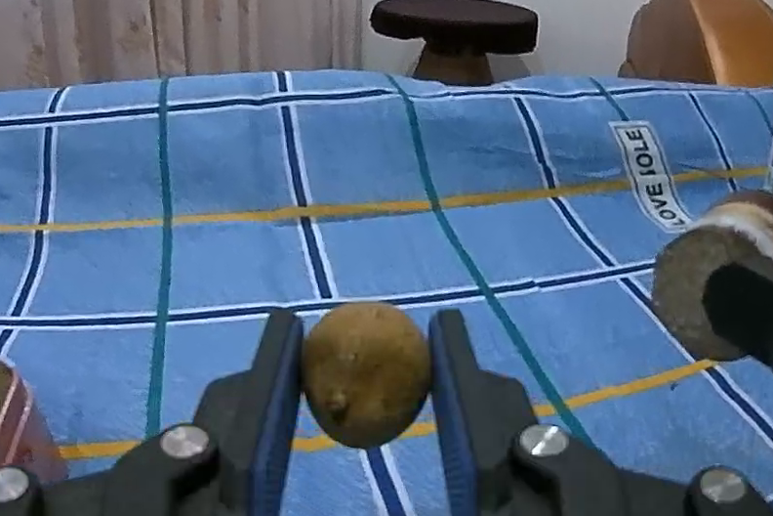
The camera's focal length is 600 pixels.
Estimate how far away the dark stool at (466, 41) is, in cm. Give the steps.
True size ~ 56.9 cm
Opposite edges: (373, 31), (534, 49)
Size in pixels = sqrt((534 - 373)**2 + (49 - 31)**2) = 162 px
Depth = focal length * true size / size in pixels = 600 * 56.9 / 162 = 210.7 cm
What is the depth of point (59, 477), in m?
0.164
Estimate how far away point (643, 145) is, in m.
0.378
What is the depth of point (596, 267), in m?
0.300
